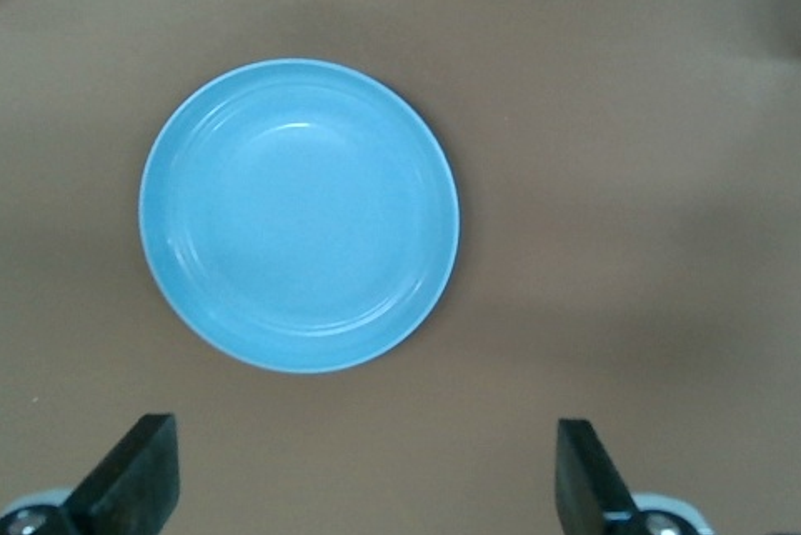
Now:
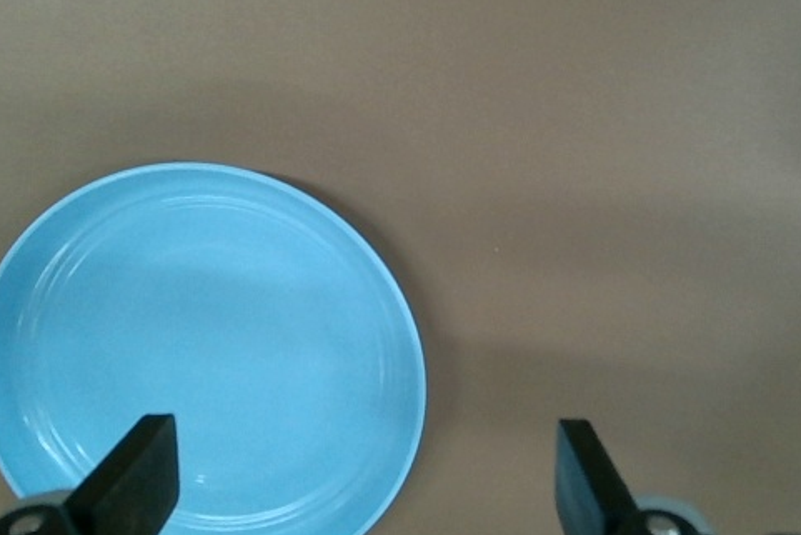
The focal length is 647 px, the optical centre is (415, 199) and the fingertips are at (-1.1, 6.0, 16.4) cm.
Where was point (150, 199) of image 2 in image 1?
[260, 88]
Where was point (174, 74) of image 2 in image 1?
out of view
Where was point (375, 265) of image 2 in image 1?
[420, 129]
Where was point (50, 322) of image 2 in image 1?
[190, 178]
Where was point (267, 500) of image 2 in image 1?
[339, 312]
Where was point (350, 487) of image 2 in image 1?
[402, 301]
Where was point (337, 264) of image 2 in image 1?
[391, 134]
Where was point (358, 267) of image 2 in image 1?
[408, 134]
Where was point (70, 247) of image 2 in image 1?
[204, 123]
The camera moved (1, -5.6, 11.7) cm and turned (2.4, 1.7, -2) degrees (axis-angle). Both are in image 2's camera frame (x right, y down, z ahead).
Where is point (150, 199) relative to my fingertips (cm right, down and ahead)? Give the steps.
In image 1: (260, 88)
Lens distortion: small
With the camera's turn undone = (260, 88) rotated by (-2.4, -1.7, 2) degrees = (244, 109)
Parallax in x = 244 - 150 = 94 px
Pixels from centre = 244 - 415 = -171 px
Depth = (focal length * move right - pixels from centre * move ahead) / parallax = (647 * 1 - (-171) * 11.7) / 94 = (647 - (-2000.7)) / 94 = 2647.7 / 94 = 28.2 cm
Right of the camera = (x - centre x) * depth / focal length = (150 - 415) * 28.2 / 647 = -11.6 cm
Down from the camera = (y - centre y) * depth / focal length = (199 - 199) * 28.2 / 647 = 0.0 cm
Offset = (right, down, depth) - fingertips = (-11.6, 0.0, 28.2) - (-1.1, 6.0, 16.4) = (-10.5, -6.0, 11.8) cm
Would the fingertips close on that exact spot? no
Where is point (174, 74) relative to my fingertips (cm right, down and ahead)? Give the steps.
In image 1: out of view, so can't triangulate
Depth by eye: about 28.5 cm
Right of the camera = (x - centre x) * depth / focal length = (174 - 415) * 28.5 / 647 = -10.6 cm
Down from the camera = (y - centre y) * depth / focal length = (74 - 199) * 28.5 / 647 = -5.5 cm
Offset = (right, down, depth) - fingertips = (-10.6, -5.5, 28.5) - (-1.1, 6.0, 16.4) = (-9.5, -11.5, 12.1) cm
Would the fingertips close on that exact spot? no
